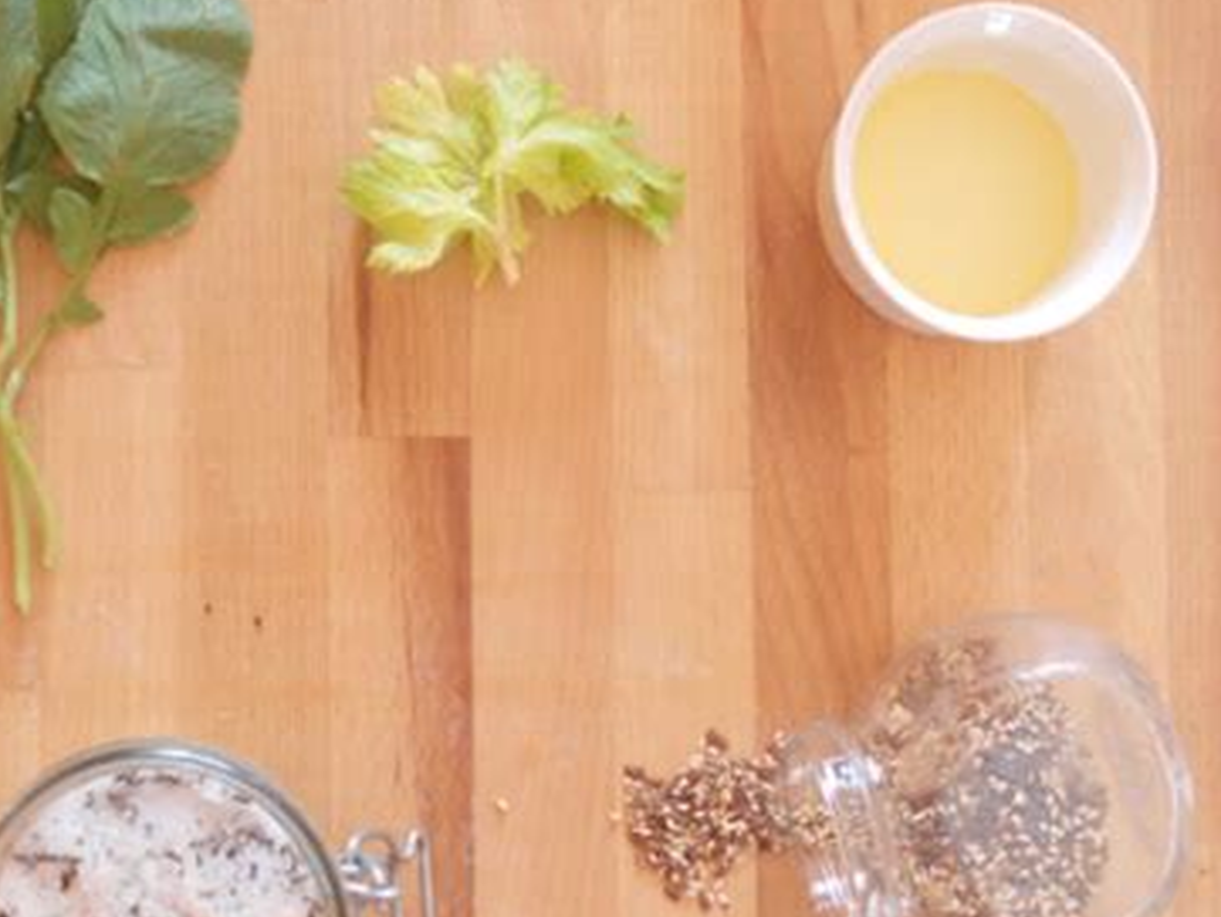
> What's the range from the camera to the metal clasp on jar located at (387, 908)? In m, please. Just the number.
0.672
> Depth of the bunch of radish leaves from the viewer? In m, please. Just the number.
0.664
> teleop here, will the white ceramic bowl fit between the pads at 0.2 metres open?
yep
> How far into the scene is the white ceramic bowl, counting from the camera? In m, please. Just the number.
0.674
